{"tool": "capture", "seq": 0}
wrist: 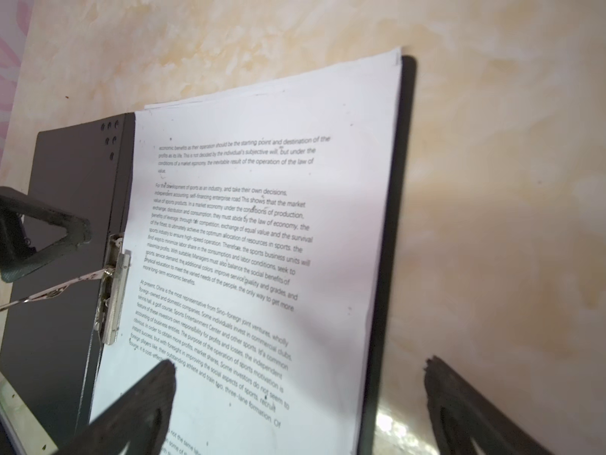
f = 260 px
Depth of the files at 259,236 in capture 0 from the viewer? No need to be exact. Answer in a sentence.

The files at 259,236 in capture 0 is at a depth of 149 millimetres.

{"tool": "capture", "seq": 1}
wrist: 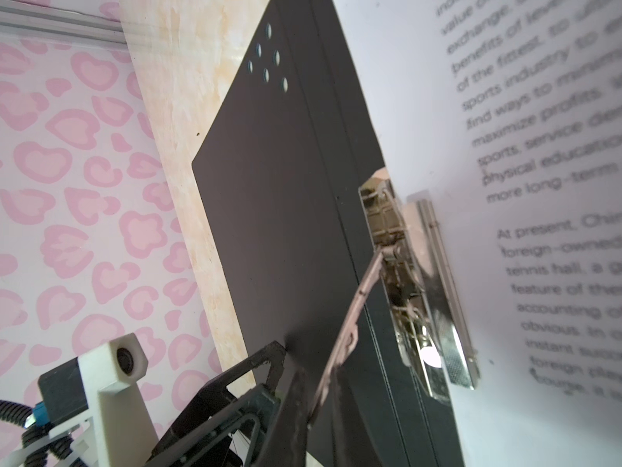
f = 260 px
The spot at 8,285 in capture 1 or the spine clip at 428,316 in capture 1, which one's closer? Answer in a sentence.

Between the spine clip at 428,316 in capture 1 and the spot at 8,285 in capture 1, the one that comes first in depth is the spine clip at 428,316 in capture 1.

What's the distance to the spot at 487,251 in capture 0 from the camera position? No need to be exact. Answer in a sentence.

The distance from the camera to the spot at 487,251 in capture 0 is 101 millimetres.

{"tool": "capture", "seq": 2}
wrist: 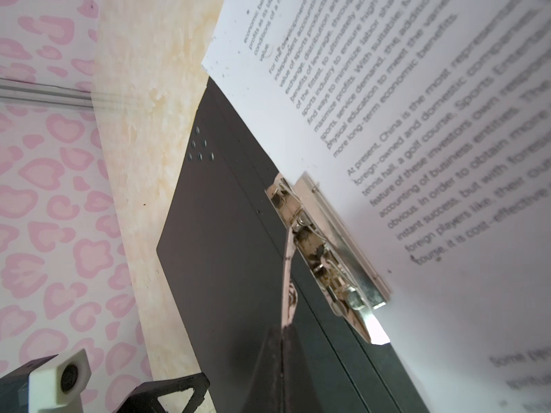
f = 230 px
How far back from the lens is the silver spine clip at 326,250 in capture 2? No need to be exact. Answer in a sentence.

The distance from the camera to the silver spine clip at 326,250 in capture 2 is 119 millimetres.

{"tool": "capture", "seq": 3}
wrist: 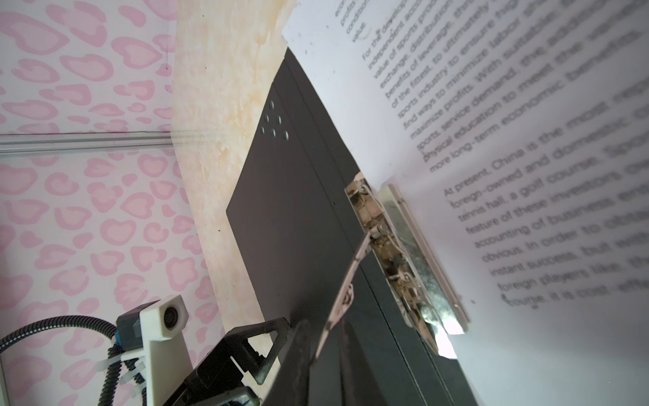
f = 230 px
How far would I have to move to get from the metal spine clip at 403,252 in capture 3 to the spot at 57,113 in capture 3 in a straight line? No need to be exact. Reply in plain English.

Straight-line distance, the metal spine clip at 403,252 in capture 3 to the spot at 57,113 in capture 3: 759 millimetres.

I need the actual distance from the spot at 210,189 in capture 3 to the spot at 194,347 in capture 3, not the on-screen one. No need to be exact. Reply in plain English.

Straight-line distance, the spot at 210,189 in capture 3 to the spot at 194,347 in capture 3: 470 millimetres.

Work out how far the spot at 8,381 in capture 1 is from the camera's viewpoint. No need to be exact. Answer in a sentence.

The camera sees the spot at 8,381 in capture 1 at a depth of 411 millimetres.

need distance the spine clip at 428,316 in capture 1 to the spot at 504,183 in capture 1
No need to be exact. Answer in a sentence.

A string stretched from the spine clip at 428,316 in capture 1 to the spot at 504,183 in capture 1 would measure 55 millimetres.

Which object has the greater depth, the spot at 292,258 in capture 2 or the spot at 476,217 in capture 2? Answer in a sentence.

For the spot at 292,258 in capture 2 versus the spot at 476,217 in capture 2, the deeper object is the spot at 292,258 in capture 2.

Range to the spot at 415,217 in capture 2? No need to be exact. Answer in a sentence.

The distance between the lens and the spot at 415,217 in capture 2 is 90 millimetres.

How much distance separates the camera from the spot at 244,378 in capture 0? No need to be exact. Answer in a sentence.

The spot at 244,378 in capture 0 is at a depth of 144 millimetres.

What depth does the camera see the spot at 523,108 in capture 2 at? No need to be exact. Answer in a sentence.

The distance between the lens and the spot at 523,108 in capture 2 is 66 millimetres.

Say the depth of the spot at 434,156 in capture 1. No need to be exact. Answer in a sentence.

Looking through the camera, the spot at 434,156 in capture 1 is about 91 millimetres away.

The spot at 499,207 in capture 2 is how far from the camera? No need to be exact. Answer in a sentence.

The scene depth at the spot at 499,207 in capture 2 is 72 millimetres.

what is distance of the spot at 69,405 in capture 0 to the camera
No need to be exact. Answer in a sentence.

The scene depth at the spot at 69,405 in capture 0 is 236 millimetres.

